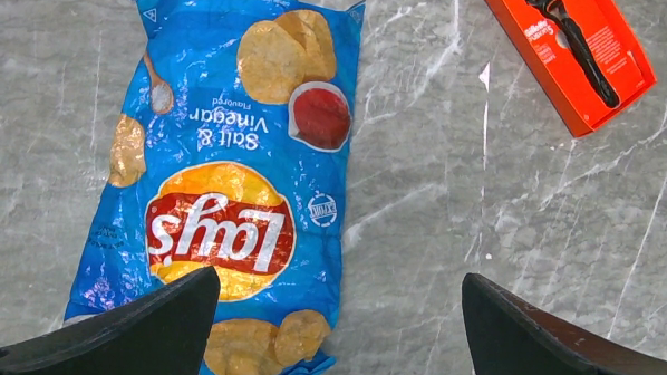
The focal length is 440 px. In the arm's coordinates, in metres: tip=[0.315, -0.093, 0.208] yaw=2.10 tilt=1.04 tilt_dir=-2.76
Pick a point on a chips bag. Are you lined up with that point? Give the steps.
Chips bag: at (231, 145)
Where the gripper would land if lowered straight down: (290, 285)
Gap right in the picture ≈ -0.045 m
Gap up in the picture ≈ 0.093 m
Picture right, in the arm's axes = (cos(yaw), sin(yaw)) = (cos(2.10), sin(2.10)) = (-0.505, 0.863)
Picture up, in the arm's axes = (-sin(yaw), cos(yaw)) = (-0.863, -0.505)
Move = gap right × picture right + gap up × picture up = -0.045 × (-0.505, 0.863) + 0.093 × (-0.863, -0.505) = (-0.058, -0.086) m
Goal = tip + move = (0.315, -0.093) + (-0.058, -0.086) = (0.257, -0.179) m
Distance to move = √((-0.058)² + (-0.086)²) = 0.104 m
Lined up (within 0.02 m)? 0.104 ≥ 0.02, so no
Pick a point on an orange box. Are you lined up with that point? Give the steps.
Orange box: at (537, 36)
Where the gripper would land if lowered straight down: (290, 285)
Gap right in the picture ≈ 0.214 m
Gap up in the picture ≈ 0.227 m
Picture right, in the arm's axes = (cos(yaw), sin(yaw)) = (cos(2.10), sin(2.10)) = (-0.505, 0.863)
Picture up, in the arm's axes = (-sin(yaw), cos(yaw)) = (-0.863, -0.505)
Move = gap right × picture right + gap up × picture up = 0.214 × (-0.505, 0.863) + 0.227 × (-0.863, -0.505) = (-0.304, 0.070) m
Goal = tip + move = (0.315, -0.093) + (-0.304, 0.070) = (0.011, -0.023) m
Distance to move = √((-0.304)² + 0.070²) = 0.312 m
Lined up (within 0.02 m)? 0.312 ≥ 0.02, so no
